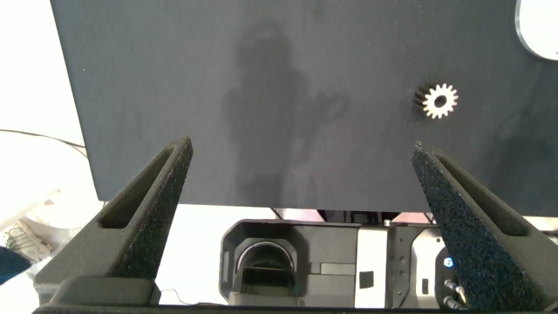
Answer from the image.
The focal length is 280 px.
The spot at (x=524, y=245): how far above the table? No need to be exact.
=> 30 centimetres.
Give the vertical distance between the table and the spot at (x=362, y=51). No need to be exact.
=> 0 centimetres.
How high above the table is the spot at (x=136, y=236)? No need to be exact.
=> 30 centimetres.
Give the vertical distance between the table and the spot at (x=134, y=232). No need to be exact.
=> 30 centimetres.
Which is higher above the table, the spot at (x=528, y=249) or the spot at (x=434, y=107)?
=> The spot at (x=528, y=249).
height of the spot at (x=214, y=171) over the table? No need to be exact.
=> 0 centimetres.
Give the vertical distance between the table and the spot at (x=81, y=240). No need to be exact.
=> 30 centimetres.
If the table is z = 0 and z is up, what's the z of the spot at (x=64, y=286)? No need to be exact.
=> 31 centimetres.
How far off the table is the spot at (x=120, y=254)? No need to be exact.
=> 30 centimetres.
